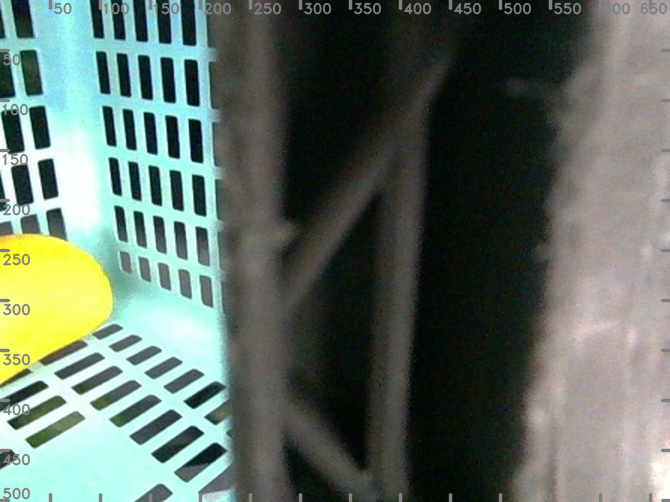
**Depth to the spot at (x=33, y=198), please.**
12.3 inches

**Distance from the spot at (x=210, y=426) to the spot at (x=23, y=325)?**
3.6 inches

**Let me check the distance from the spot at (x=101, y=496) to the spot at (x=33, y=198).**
6.1 inches

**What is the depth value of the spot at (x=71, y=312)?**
10.9 inches

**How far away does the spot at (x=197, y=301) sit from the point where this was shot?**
12.6 inches

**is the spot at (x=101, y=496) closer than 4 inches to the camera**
no

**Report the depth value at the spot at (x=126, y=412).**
10.9 inches

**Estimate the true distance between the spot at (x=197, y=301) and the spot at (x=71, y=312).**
2.5 inches

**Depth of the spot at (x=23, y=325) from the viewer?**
10.3 inches

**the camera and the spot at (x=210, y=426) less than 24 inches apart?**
yes

